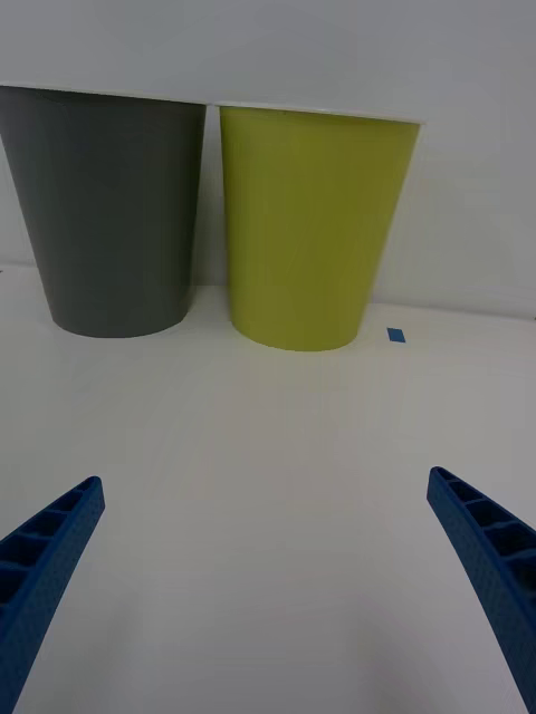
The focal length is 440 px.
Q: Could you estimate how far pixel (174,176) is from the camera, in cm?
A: About 40.7 cm.
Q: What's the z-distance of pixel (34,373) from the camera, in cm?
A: About 39.7 cm.
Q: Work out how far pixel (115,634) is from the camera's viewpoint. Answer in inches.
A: About 8.2 in.
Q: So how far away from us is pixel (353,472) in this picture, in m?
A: About 0.319 m.
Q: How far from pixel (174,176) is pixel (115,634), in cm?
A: About 36.2 cm.
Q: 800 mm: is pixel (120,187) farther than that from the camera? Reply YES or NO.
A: NO.
